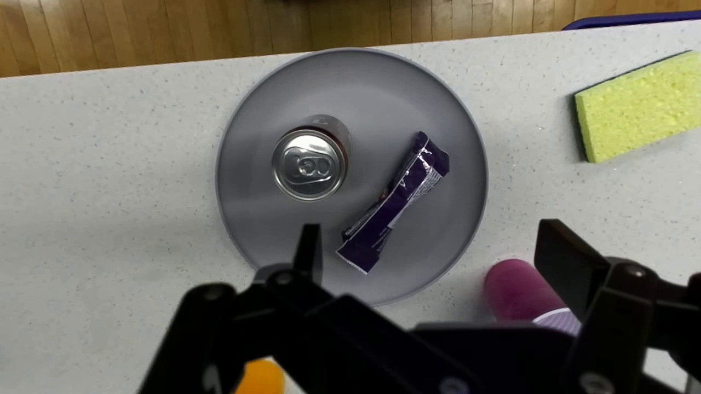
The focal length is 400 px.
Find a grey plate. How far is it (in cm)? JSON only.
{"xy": [438, 236], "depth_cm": 41.6}
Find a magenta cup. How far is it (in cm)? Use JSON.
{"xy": [517, 290], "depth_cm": 37.1}
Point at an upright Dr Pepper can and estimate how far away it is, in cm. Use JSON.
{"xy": [310, 163], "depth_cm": 29.0}
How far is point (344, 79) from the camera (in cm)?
37.0
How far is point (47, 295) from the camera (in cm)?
44.5
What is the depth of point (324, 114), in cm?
37.4
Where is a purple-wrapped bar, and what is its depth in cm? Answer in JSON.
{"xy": [394, 202], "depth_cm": 37.3}
